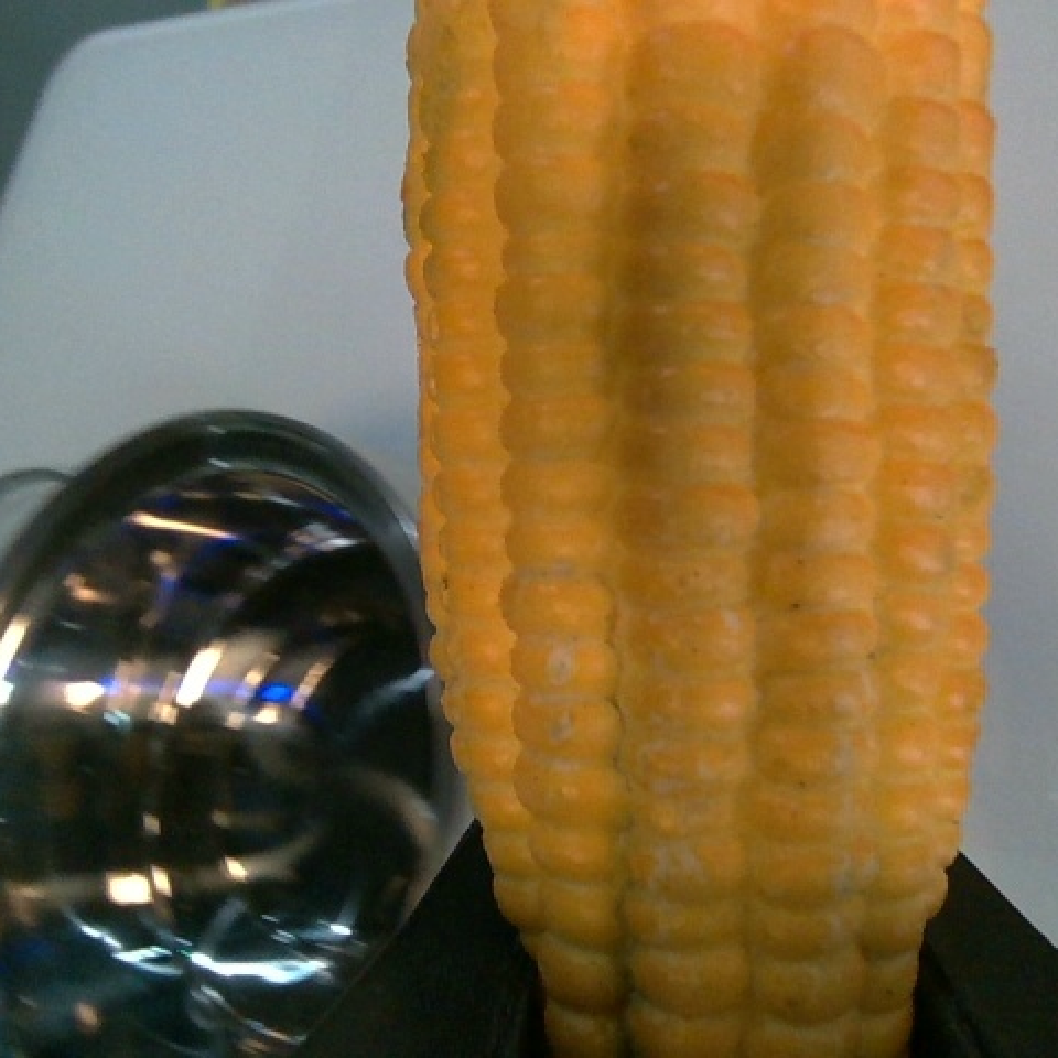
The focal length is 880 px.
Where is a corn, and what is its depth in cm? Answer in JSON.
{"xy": [699, 219], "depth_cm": 6.1}
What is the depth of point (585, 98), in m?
0.061
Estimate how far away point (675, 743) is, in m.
0.062
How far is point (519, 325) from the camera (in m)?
0.063
